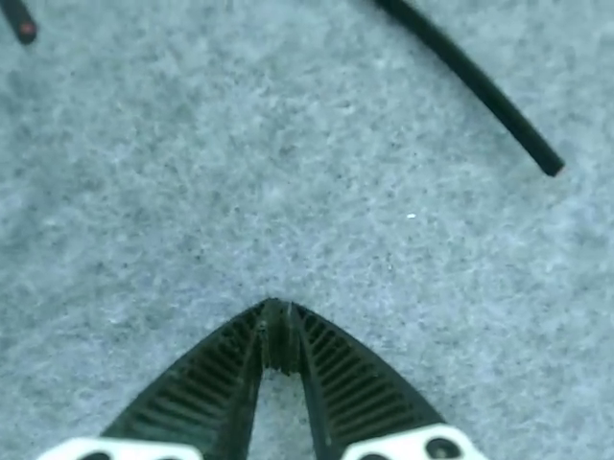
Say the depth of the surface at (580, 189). 114 millimetres.
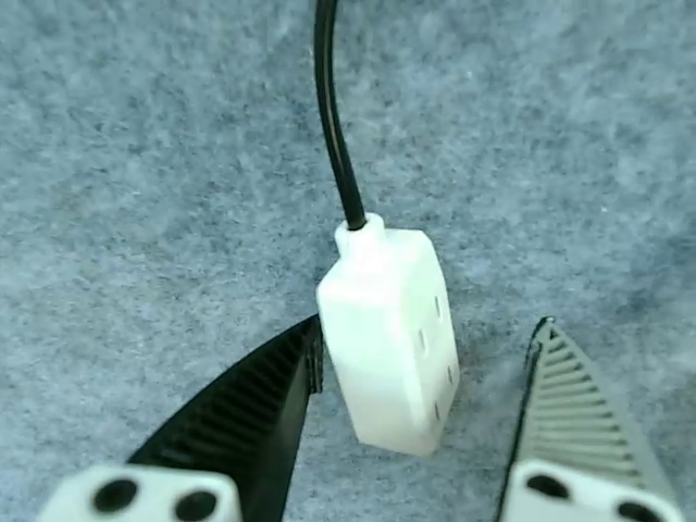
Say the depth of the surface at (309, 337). 121 millimetres.
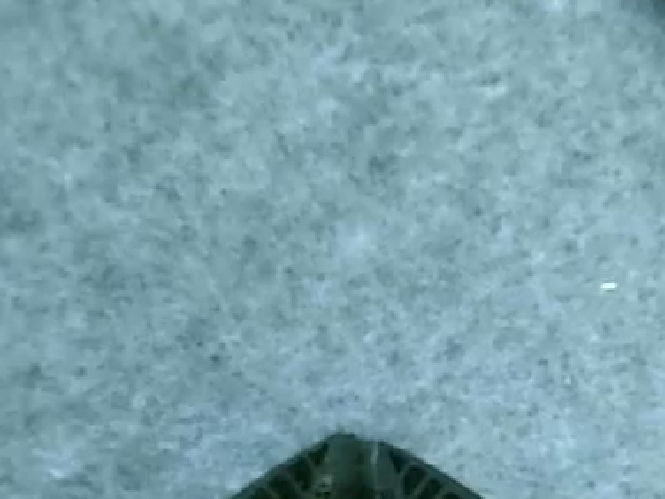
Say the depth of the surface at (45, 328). 118 millimetres.
